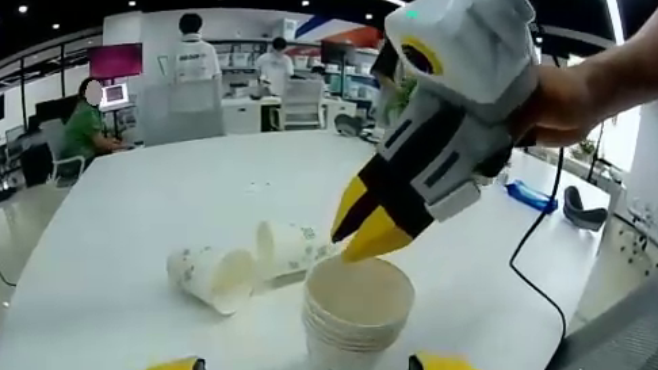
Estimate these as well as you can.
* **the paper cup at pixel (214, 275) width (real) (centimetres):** 5.7
